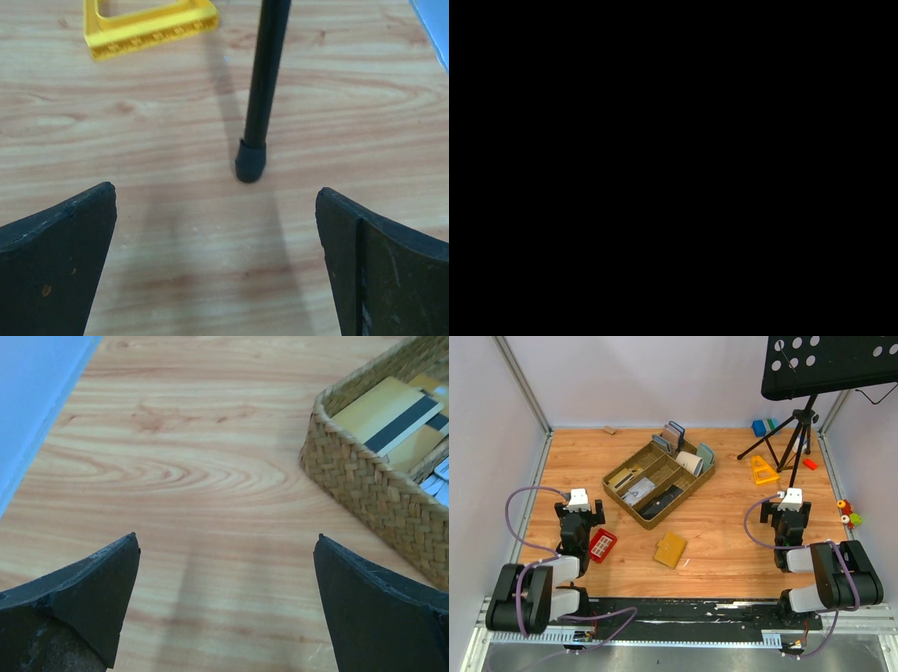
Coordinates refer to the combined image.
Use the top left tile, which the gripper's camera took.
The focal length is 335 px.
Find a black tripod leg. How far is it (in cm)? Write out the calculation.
Position in the image: (268, 59)
Edge pixels: (252, 72), (277, 76)
Span in the image = sqrt((277 - 252)^2 + (76 - 72)^2) = 25 px
Real span: about 1.2 cm
Distance from the camera = focal length * real span / span in the image = 335 * 1.2 / 25 = 16.1 cm
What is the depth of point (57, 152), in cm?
19.8
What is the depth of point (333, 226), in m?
0.122
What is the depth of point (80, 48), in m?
0.233
